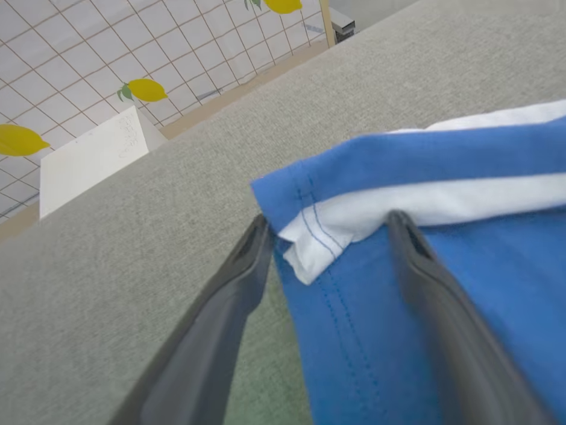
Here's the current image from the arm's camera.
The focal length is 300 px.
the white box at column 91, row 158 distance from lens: 23 inches
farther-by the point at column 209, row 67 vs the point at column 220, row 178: 19 inches
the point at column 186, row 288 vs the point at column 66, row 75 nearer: the point at column 186, row 288
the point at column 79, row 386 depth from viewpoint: 5 inches
